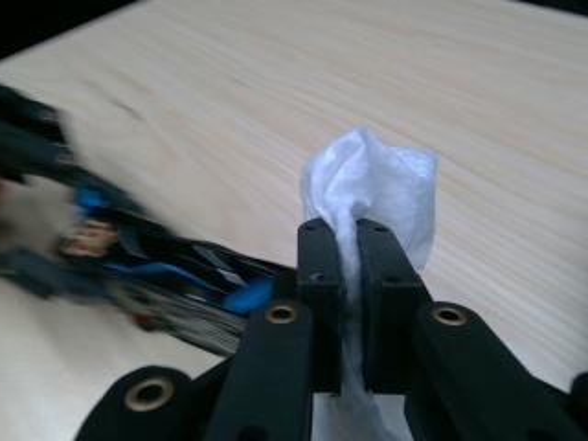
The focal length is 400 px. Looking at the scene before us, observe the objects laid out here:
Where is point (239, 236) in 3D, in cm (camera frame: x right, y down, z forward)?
(-3.1, 0.9, 22.9)

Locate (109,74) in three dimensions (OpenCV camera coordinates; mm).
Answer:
(-169, -134, 366)

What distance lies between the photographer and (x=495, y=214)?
22.0cm

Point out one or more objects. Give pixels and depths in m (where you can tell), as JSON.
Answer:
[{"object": "car", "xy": [179, 282], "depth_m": 0.142}, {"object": "white wipe", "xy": [377, 188]}]

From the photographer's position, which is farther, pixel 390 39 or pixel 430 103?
pixel 390 39

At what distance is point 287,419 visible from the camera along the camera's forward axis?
0.154 feet

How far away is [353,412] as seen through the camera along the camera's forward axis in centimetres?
8.4

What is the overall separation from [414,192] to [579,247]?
0.490 feet

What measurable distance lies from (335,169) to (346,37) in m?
0.312

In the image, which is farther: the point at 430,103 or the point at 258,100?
the point at 258,100

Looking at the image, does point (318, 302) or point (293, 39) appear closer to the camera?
point (318, 302)

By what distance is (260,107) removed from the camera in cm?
30.7

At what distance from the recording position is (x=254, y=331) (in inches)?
2.52

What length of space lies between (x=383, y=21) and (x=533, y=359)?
12.89 inches

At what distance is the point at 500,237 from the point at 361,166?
0.150m

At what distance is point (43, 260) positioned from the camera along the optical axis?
0.162m

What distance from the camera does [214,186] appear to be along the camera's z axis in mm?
257

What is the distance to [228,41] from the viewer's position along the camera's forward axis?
15.06 inches
